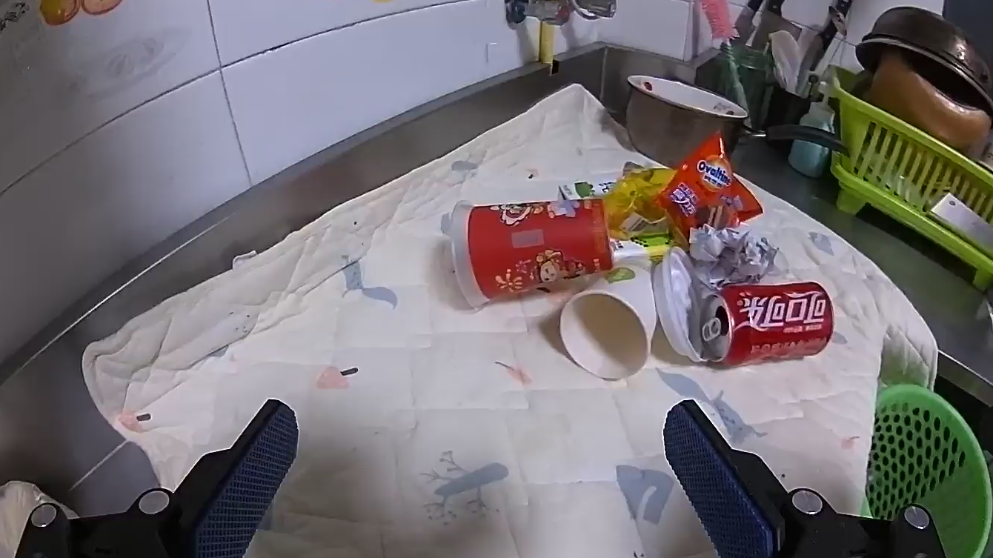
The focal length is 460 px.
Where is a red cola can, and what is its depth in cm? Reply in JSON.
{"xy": [750, 323], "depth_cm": 29.3}
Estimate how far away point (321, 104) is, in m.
0.37
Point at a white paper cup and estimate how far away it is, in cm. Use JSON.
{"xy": [606, 323], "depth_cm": 32.9}
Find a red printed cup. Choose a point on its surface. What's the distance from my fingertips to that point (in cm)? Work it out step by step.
Where the fingertips would meet: pixel (479, 394), depth ~ 13.1 cm
Red printed cup: pixel (507, 250), depth ~ 33.9 cm
Ahead = object depth - fingertip depth = 33.9 - 13.1 = 20.8 cm
Right of the fingertips ~ 2.0 cm
Down from the fingertips ~ -5.4 cm
Straight-line distance = sqrt(ahead**2 + right**2 + down**2) = sqrt(20.8**2 + 2.0**2 + (-5.4)**2) = 21.6 cm
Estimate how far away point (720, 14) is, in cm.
57.2
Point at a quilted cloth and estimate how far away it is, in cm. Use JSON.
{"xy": [482, 541], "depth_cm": 24.3}
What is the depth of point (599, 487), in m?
0.27
